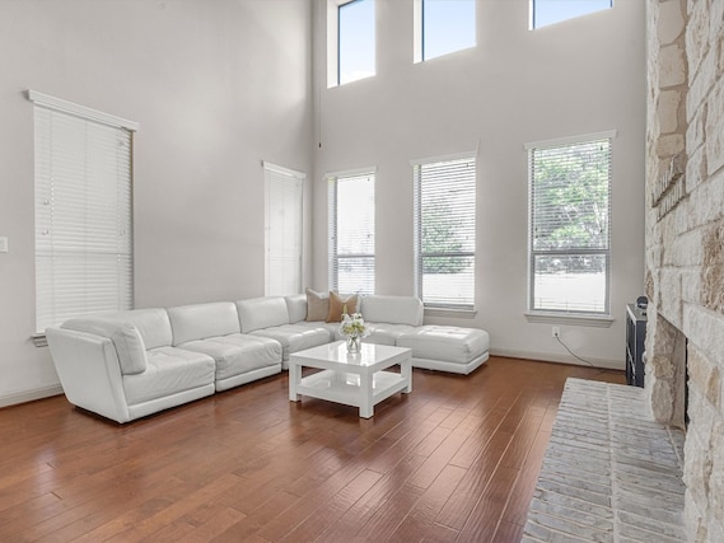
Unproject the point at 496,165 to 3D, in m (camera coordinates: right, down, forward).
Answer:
(1.65, -1.30, 5.30)

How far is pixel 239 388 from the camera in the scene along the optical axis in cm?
396

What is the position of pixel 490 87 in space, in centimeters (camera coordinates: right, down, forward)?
(158, -228, 534)

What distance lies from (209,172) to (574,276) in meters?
4.41

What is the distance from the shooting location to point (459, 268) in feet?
18.4

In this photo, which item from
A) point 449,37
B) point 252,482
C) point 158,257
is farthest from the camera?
point 449,37

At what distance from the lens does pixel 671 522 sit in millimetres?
1718

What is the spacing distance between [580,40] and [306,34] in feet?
12.7

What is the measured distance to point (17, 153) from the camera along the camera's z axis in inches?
134

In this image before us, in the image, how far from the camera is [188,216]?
4810mm

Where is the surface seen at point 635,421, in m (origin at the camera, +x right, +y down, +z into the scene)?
(1.71, 0.94, 2.73)

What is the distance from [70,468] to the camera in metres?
2.37

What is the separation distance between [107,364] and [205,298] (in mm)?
2112

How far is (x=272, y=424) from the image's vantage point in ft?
10.1

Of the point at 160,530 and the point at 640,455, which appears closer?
the point at 160,530

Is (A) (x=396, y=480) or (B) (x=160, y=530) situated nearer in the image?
(B) (x=160, y=530)

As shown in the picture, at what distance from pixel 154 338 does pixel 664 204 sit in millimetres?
3962

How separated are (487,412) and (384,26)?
17.5 ft

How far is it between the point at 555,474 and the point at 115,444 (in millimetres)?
2601

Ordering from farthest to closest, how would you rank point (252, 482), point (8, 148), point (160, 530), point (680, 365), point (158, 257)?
point (158, 257) → point (8, 148) → point (680, 365) → point (252, 482) → point (160, 530)

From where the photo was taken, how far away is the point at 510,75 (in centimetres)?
522

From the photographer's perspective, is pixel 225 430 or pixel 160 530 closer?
pixel 160 530

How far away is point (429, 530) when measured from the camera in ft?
6.11
